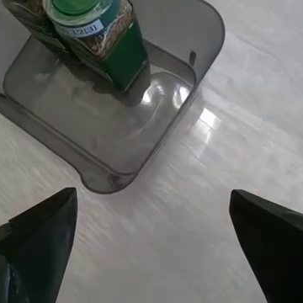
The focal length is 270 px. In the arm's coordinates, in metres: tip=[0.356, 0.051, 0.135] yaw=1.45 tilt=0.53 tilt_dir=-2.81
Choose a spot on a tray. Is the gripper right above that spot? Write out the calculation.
Tray: at (108, 144)
Going straight down, the gripper lands at: (177, 190)
Error right in the image ~ -0.063 m
Error up in the image ~ 0.043 m
Image right, in the arm's axes = (cos(yaw), sin(yaw)) = (cos(1.45), sin(1.45)) = (0.121, 0.993)
Image up, in the arm's axes = (-sin(yaw), cos(yaw)) = (-0.993, 0.121)
Move = error right * image right + error up * image up = -0.063 * (0.121, 0.993) + 0.043 * (-0.993, 0.121) = (-0.050, -0.057) m
New position = tip + move = (0.356, 0.051) + (-0.050, -0.057) = (0.306, -0.006) m
Distance to move = sqrt((-0.050)**2 + (-0.057)**2) = 0.076 m
Lined up (within 0.02 m)? 0.076 >= 0.02, so no
